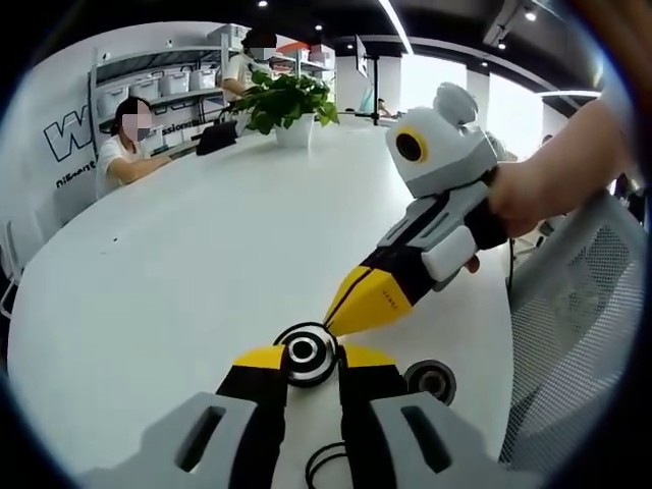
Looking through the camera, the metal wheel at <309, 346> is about 12.9 centimeters away.
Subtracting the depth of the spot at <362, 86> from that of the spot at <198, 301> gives -379.6 centimeters.
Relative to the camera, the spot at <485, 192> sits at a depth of 10.2 centimeters.
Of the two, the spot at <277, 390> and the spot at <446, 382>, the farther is the spot at <446, 382>.
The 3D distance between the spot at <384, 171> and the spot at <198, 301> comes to 47.2 centimeters.
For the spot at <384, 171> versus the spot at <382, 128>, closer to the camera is the spot at <384, 171>.
